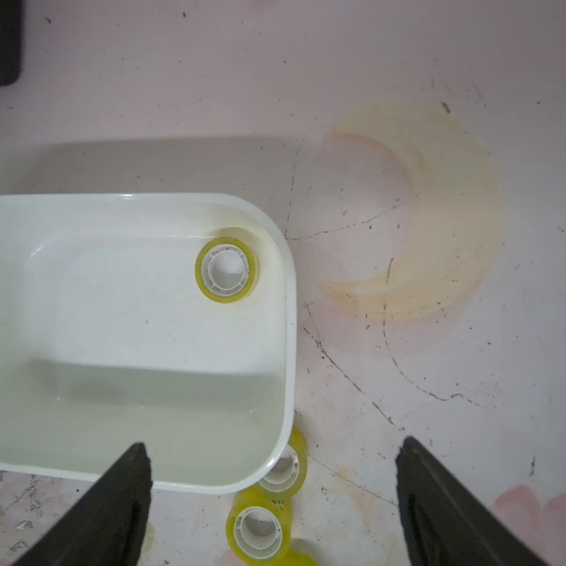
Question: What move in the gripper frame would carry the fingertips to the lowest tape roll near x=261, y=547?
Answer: 8 millimeters left, 185 millimeters down and 65 millimeters forward

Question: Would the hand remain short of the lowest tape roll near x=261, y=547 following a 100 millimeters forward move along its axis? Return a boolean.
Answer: false

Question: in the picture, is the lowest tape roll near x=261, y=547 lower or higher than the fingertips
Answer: lower

